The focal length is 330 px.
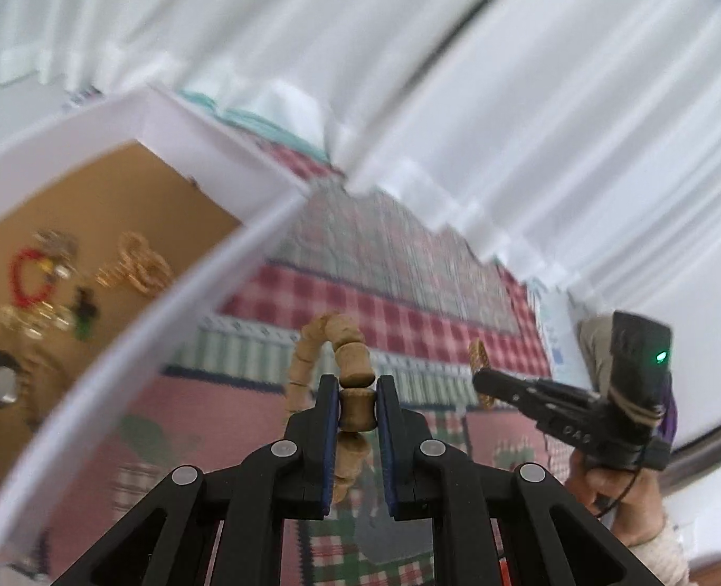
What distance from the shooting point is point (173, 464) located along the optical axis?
219mm

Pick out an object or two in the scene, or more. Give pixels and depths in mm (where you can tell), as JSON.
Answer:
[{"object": "plaid patchwork cloth", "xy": [384, 301], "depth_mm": 473}, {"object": "wooden bead bracelet", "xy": [344, 354]}, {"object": "white box", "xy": [157, 323], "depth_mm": 191}]

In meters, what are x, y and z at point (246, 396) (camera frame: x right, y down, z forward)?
(-0.111, 0.100, 0.293)

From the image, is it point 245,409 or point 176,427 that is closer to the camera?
point 176,427

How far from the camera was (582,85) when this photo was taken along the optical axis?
409mm

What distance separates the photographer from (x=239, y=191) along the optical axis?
377 millimetres

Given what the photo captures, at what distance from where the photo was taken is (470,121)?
0.524 meters

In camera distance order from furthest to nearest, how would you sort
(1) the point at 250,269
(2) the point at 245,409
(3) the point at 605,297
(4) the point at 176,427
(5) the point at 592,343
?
1. (3) the point at 605,297
2. (5) the point at 592,343
3. (1) the point at 250,269
4. (2) the point at 245,409
5. (4) the point at 176,427

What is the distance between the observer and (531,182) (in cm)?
59.9

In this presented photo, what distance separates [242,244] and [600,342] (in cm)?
102.6

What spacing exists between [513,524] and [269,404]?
0.923ft

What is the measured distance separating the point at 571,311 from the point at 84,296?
1.287 metres

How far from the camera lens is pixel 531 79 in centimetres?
43.4

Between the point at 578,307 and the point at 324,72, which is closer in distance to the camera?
the point at 324,72

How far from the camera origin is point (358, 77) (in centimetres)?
48.6

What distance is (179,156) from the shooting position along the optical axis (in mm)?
373

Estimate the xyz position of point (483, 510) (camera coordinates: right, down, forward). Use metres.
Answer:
(0.026, 0.046, 0.054)

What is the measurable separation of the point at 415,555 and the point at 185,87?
815 mm
